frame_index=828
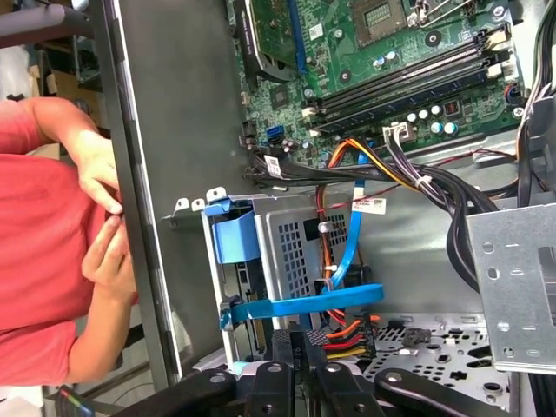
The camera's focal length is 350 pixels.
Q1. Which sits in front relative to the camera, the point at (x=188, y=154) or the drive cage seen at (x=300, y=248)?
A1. The drive cage seen at (x=300, y=248) is closest.

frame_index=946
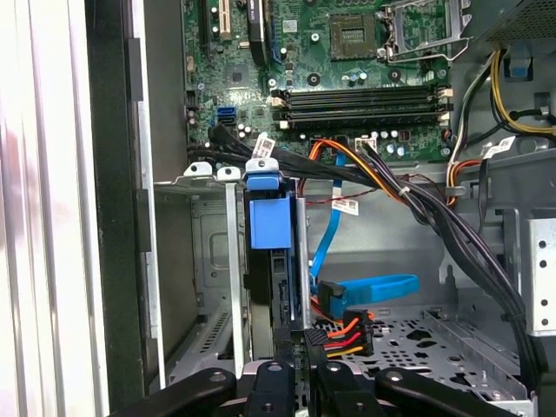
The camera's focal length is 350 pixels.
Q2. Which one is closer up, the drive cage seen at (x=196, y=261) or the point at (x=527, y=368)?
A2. Going with the point at (x=527, y=368).

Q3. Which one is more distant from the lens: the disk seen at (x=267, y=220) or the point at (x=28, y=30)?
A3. Looks like the point at (x=28, y=30).

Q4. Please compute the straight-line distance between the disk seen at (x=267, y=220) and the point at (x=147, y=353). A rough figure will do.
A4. Around 9 cm, point to point.

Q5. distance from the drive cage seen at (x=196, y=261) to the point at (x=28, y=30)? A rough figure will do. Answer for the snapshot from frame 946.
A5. ~29 cm

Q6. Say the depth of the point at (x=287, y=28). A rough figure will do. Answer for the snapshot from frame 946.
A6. 32 cm.

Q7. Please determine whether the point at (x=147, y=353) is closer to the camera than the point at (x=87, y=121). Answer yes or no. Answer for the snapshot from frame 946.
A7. Yes

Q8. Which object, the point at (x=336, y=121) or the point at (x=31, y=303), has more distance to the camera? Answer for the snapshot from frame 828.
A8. The more distant is the point at (x=31, y=303).

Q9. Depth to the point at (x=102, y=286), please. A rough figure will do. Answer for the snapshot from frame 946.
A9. About 17 cm.

